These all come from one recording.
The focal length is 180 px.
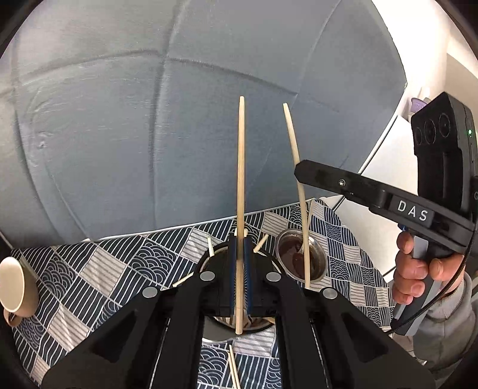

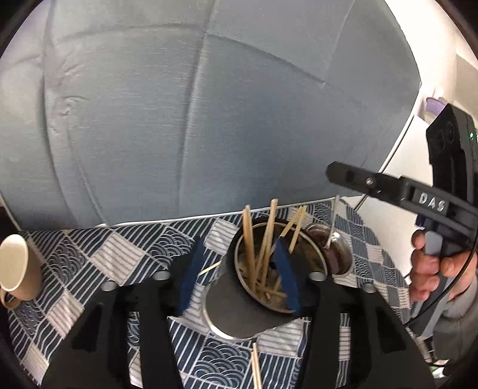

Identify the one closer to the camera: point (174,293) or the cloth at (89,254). point (174,293)
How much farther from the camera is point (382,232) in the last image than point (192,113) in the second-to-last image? 44.5cm
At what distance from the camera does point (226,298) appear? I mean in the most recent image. ~15.1cm
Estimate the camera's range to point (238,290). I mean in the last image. ~12.8cm
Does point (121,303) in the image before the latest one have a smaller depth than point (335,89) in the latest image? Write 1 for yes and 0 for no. 1
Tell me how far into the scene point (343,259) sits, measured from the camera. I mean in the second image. ~36.5cm
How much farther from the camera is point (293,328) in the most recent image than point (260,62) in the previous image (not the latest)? 5.1cm
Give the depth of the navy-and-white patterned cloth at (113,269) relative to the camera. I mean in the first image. ~25.7cm
